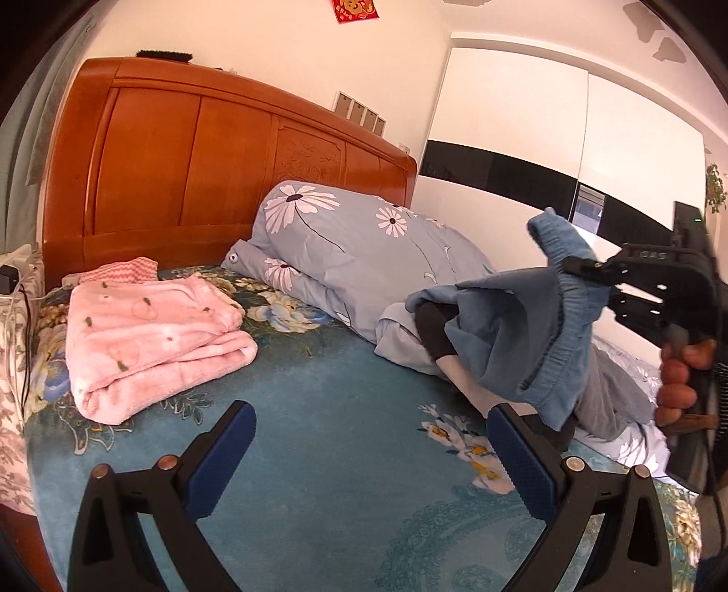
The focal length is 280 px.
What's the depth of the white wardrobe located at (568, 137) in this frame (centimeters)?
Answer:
108.2
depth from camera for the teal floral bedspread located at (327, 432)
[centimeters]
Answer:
31.2
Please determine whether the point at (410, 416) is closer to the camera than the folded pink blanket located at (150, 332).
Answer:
no
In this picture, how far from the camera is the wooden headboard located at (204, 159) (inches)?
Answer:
22.1
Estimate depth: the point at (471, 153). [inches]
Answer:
58.2
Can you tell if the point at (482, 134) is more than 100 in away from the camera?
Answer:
no
